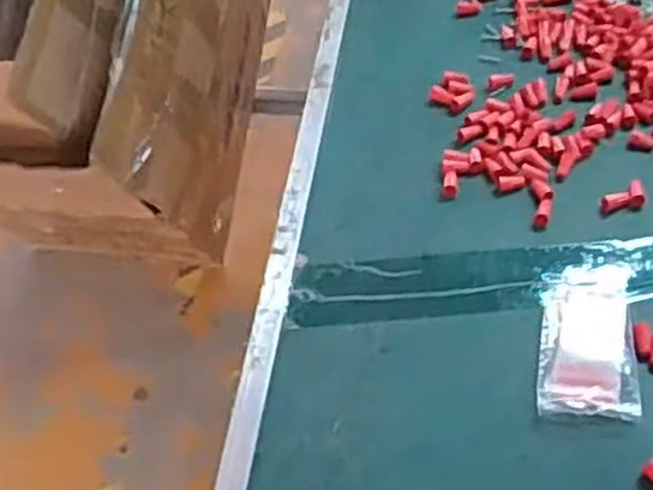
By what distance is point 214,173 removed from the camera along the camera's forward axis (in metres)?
1.528

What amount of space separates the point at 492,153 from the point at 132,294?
3.358ft

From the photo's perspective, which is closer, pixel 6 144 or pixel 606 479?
pixel 606 479

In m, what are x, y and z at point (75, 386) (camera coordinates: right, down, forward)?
(-0.425, 0.244, 1.556)

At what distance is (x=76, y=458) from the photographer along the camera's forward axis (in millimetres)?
1465

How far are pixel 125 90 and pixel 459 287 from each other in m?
0.806

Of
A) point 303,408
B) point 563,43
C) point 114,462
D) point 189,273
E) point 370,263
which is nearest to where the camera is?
point 303,408

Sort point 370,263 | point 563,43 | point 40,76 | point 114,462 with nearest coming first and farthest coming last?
point 370,263, point 563,43, point 40,76, point 114,462

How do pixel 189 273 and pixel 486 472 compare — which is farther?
pixel 189 273

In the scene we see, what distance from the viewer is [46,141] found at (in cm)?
127.9

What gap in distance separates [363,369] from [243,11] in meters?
1.153

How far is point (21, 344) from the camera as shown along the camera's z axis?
5.317ft

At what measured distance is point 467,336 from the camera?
1.980ft

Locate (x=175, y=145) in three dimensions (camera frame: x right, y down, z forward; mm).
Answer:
(-227, -151, 1389)

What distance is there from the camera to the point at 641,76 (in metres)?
0.746

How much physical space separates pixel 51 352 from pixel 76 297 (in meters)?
0.105

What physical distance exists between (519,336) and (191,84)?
3.068 ft

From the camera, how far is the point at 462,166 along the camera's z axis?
712mm

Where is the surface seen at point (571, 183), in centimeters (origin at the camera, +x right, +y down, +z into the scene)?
(20.0, -5.1, 68.8)

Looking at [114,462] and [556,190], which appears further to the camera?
[114,462]

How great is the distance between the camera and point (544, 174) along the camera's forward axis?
69.1cm

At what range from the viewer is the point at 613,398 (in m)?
0.548

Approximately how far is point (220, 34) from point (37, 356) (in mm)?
647
